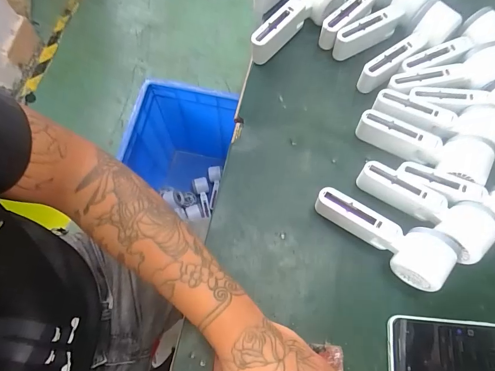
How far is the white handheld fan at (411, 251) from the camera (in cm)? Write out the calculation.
Edge pixels: (314, 205), (454, 267)
True size ≈ 18.0 cm
Size in the image = sqrt((454 - 314)^2 + (267 - 205)^2) = 153 px
Focal length ≈ 320 px
Depth = focal length * true size / size in the image = 320 * 18.0 / 153 = 37.6 cm
